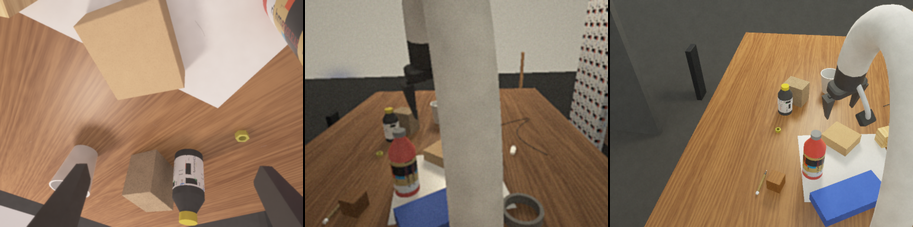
From the camera's viewpoint, is the bottle at (188, 185) closer in than the box at (134, 47)? No
What distance is the nut at (241, 135) from the camera at, in centimeters? Answer in a sentence. The nut at (241, 135) lies at roughly 33.1 centimetres from the camera.
which one closer to camera, the cup at (73, 158) or the point at (263, 221)? Answer in a sentence. When the cup at (73, 158) and the point at (263, 221) are compared by distance to the camera, the closer is the cup at (73, 158).
Distance, the bottle at (188, 185) to the cup at (73, 158), in centimeters? Answer in a sentence. Taking depth into account, the bottle at (188, 185) and the cup at (73, 158) are 23.5 centimetres apart.
The point at (217, 182) is further than the point at (68, 61) by how much, in centimeters? Answer in a sentence. Compared with the point at (68, 61), the point at (217, 182) is farther from the lens by 19.4 centimetres.
Between the box at (134, 47) and the point at (101, 114), how far is it, in centimeters? Answer in a sentence. The distance from the point at (101, 114) to the box at (134, 47) is 17.5 centimetres.
What is the depth value of the point at (212, 180), in centimeters? Answer in a sentence. From the viewpoint of this photo, the point at (212, 180) is 47.4 centimetres away.
The nut at (241, 135) from the point at (217, 182), distance, in centimeters? Answer in a sentence. The estimated distance from the point at (217, 182) to the nut at (241, 135) is 19.4 centimetres.
